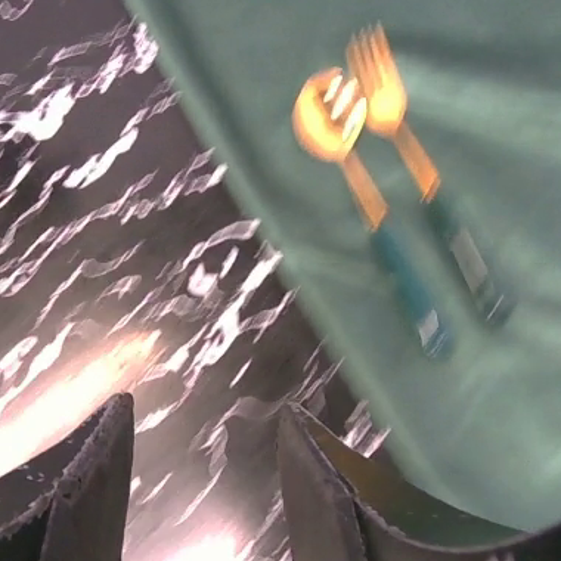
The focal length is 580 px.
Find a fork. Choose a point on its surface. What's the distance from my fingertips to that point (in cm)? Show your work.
Where the fingertips would meet: pixel (199, 415), depth ≈ 14.9 cm
Fork: pixel (369, 56), depth ≈ 36.9 cm
Ahead = object depth − fingertip depth = 36.9 − 14.9 = 22.0 cm
Right of the fingertips ≈ 10.7 cm
Down from the fingertips ≈ -20.2 cm
Distance = √(ahead² + right² + down²) = √(22.0² + 10.7² + (-20.2)²) = 31.7 cm
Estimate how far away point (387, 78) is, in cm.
36.5
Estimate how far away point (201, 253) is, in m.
0.36
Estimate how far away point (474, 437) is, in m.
0.32
